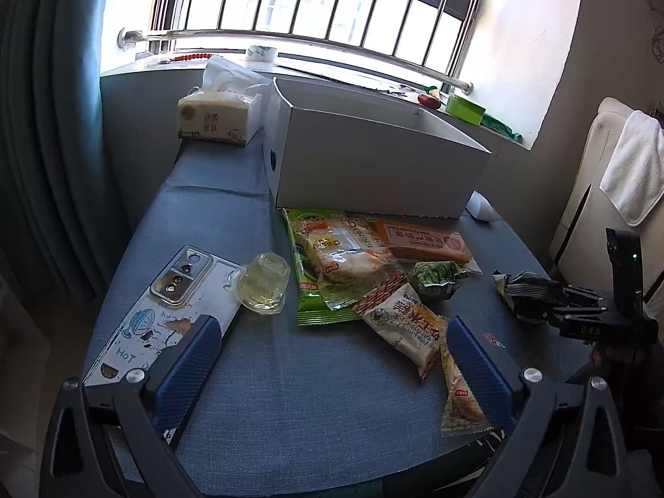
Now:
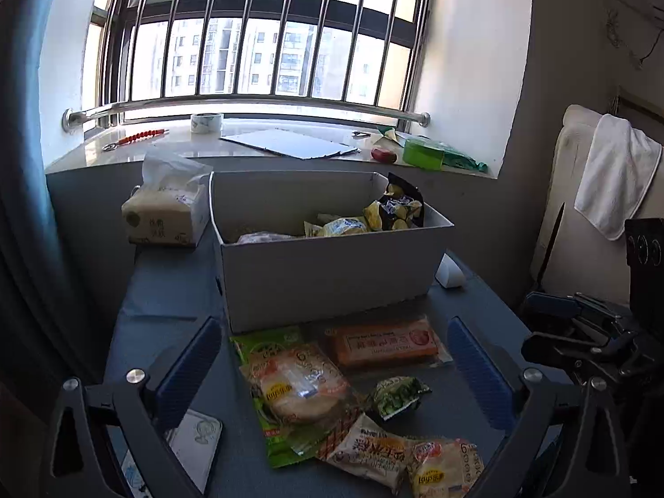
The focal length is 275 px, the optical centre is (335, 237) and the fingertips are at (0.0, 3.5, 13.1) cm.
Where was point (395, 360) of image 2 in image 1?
[430, 255]
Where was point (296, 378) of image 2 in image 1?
[343, 238]
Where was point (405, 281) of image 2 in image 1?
[441, 199]
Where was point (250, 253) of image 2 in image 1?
[316, 119]
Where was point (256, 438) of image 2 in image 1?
[289, 290]
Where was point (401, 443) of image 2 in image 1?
[437, 321]
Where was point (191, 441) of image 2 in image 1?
[218, 289]
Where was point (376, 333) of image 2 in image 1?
[414, 230]
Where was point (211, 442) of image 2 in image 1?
[240, 291]
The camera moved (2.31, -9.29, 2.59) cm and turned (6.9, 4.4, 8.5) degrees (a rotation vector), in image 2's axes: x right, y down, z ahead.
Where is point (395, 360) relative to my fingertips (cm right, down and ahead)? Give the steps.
Same point in image 1: (430, 255)
Lens distortion: too large to triangulate
Depth ≈ 27.3 cm
Right of the camera ≈ 6.5 cm
Down from the camera ≈ 13.3 cm
Offset = (right, down, depth) - fingertips = (6.5, 13.3, 27.3) - (0.0, 3.5, 13.1) = (6.5, 9.8, 14.2) cm
Between the fingers? no
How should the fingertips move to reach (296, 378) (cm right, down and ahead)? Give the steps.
Same point in image 1: (343, 238)
Lens distortion: too large to triangulate
Depth ≈ 21.5 cm
Right of the camera ≈ -3.4 cm
Down from the camera ≈ 12.2 cm
Offset = (right, down, depth) - fingertips = (-3.4, 12.2, 21.5) - (0.0, 3.5, 13.1) = (-3.4, 8.7, 8.4) cm
Between the fingers? no
